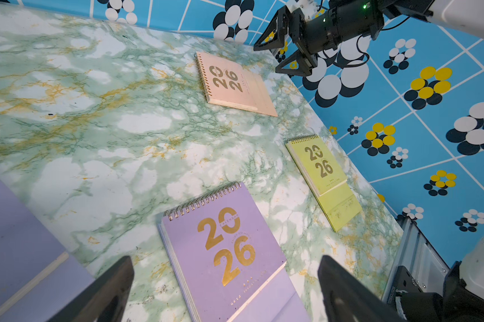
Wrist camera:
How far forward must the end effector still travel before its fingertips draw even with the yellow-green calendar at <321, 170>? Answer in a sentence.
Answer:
Looking down the gripper's axis, the fingertips are behind the yellow-green calendar at <321, 170> by 344mm.
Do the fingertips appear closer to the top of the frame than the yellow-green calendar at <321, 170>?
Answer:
No.
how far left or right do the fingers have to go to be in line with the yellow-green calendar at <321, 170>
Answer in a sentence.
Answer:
The side offset from the fingertips to the yellow-green calendar at <321, 170> works out to 245mm right.
